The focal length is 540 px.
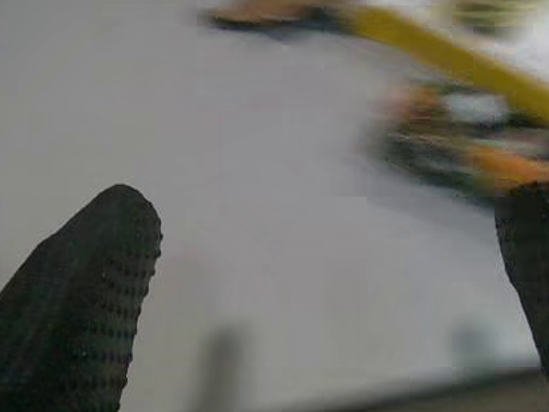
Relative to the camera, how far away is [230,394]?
17.3 cm

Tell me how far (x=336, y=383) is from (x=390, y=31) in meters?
0.229

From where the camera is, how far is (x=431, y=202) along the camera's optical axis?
23.7 cm

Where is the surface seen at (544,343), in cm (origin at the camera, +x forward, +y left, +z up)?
(8.5, -4.2, -2.2)

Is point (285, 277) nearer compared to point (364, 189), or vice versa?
point (285, 277)

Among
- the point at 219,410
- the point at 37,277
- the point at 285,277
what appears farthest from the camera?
the point at 285,277

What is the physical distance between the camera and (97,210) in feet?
0.289

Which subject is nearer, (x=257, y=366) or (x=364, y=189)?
(x=257, y=366)

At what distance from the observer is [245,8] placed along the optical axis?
37.0 centimetres

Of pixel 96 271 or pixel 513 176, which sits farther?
pixel 513 176

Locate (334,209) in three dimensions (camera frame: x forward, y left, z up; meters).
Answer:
(0.232, -0.026, -0.001)

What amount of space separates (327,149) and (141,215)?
17.8 centimetres

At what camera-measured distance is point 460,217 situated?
231 mm

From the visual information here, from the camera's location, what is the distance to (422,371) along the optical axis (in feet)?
0.589

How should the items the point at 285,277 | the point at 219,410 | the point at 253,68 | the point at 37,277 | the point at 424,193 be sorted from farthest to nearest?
the point at 253,68
the point at 424,193
the point at 285,277
the point at 219,410
the point at 37,277

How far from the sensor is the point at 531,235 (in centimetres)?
8.9

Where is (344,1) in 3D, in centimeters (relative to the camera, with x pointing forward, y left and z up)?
(33.6, -4.5, 12.9)

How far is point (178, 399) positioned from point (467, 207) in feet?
0.470

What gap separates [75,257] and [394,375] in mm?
132

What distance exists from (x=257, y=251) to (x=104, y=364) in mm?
139

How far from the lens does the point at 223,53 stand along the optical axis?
1.105 ft

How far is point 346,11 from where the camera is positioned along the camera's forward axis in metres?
0.334

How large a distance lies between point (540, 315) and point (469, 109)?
7.25 inches
